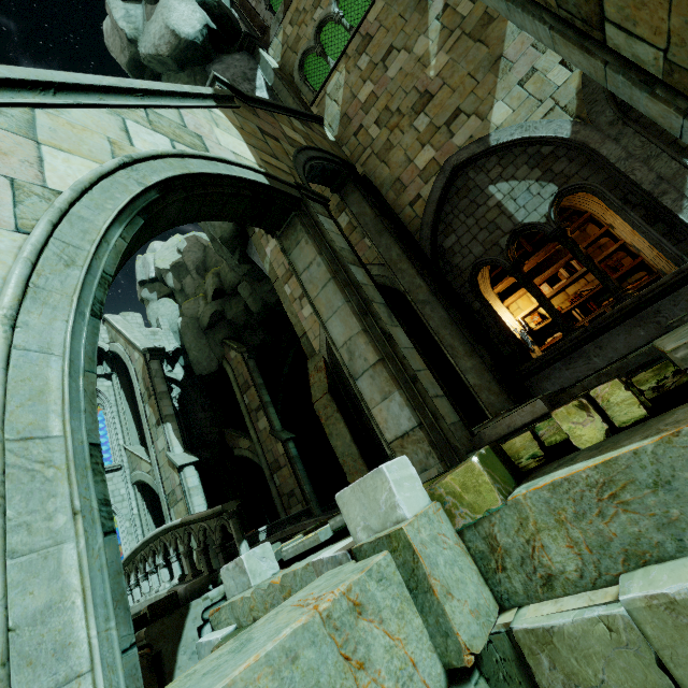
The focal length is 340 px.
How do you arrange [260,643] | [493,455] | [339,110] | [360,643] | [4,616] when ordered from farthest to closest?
[339,110]
[493,455]
[360,643]
[260,643]
[4,616]

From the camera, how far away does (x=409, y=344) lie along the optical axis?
4691mm

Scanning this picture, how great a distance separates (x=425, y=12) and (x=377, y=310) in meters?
8.81

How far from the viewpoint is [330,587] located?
6.82 feet

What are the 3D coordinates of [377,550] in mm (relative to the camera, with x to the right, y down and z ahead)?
(233, 1426, 2371)

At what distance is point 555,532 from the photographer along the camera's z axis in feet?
7.13

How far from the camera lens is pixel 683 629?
1.61m

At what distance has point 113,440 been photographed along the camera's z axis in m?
19.7

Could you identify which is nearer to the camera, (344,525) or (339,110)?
(344,525)

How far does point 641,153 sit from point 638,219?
3.68ft

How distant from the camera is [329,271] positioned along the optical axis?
489cm

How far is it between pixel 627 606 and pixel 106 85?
19.1ft

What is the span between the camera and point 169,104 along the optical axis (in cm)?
436

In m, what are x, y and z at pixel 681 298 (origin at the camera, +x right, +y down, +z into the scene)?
(5.27, -0.71, 5.38)

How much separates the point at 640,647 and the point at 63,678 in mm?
2524

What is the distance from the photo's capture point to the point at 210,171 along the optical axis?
159 inches

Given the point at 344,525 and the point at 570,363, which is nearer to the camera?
the point at 344,525

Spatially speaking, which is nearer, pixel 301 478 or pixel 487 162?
pixel 487 162

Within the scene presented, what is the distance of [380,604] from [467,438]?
2.47m

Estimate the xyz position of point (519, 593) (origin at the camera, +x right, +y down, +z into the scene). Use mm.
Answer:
(1174, 1669, 2297)

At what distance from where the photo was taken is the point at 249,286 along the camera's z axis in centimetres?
2100

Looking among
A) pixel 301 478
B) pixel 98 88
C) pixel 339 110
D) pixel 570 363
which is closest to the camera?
pixel 98 88

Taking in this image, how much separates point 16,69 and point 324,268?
133 inches
